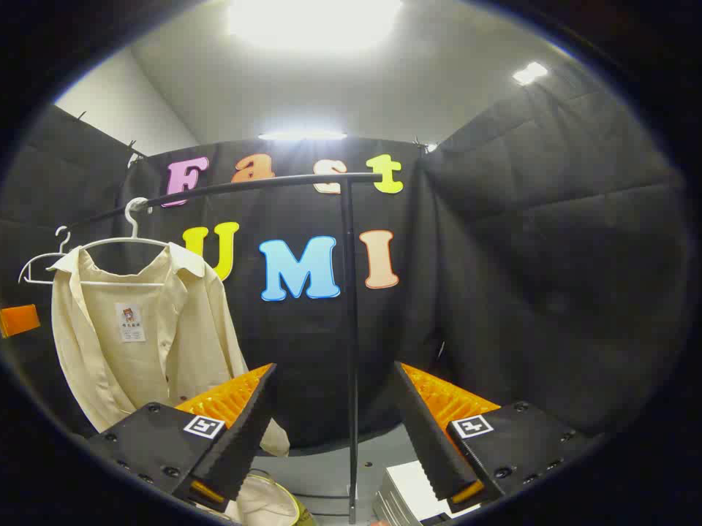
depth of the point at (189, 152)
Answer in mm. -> Approximately 1004 mm.
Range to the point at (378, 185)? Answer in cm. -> Its depth is about 119.2 cm.
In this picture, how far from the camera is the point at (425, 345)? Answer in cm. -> I'd estimate 111.7 cm.
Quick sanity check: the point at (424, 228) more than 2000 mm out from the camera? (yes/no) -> No.
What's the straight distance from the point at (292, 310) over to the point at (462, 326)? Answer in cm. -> Roughly 77.3 cm in a straight line.
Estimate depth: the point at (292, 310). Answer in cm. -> Estimated at 103.2 cm.
